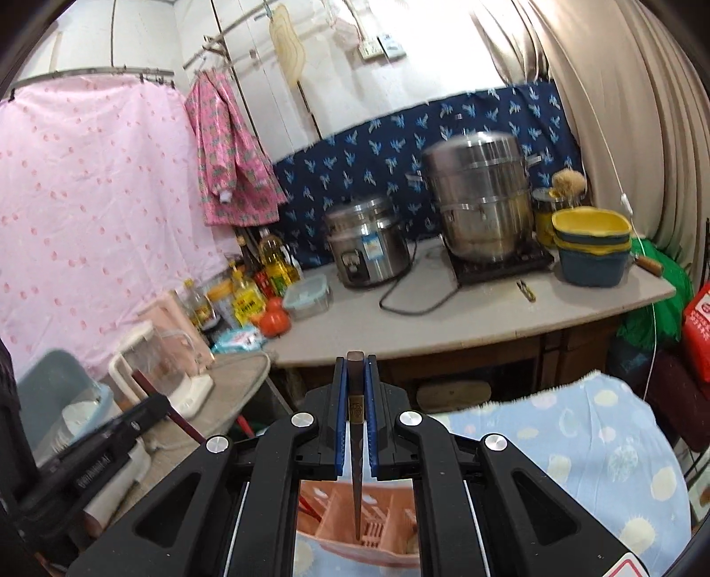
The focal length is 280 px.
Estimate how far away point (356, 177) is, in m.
0.97
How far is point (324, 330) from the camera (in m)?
0.74
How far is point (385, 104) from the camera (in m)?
0.90
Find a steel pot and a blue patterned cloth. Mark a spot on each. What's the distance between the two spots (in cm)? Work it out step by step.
Steel pot: at (366, 239), depth ≈ 78.8 cm
Blue patterned cloth: at (360, 161), depth ≈ 93.5 cm
Difference across the image ≈ 33.8 cm
Depth difference = 93.5 - 78.8 = 14.7 cm
Distance = sqrt(difference across the image^2 + depth difference^2) = sqrt(33.8^2 + 14.7^2) = 36.9 cm
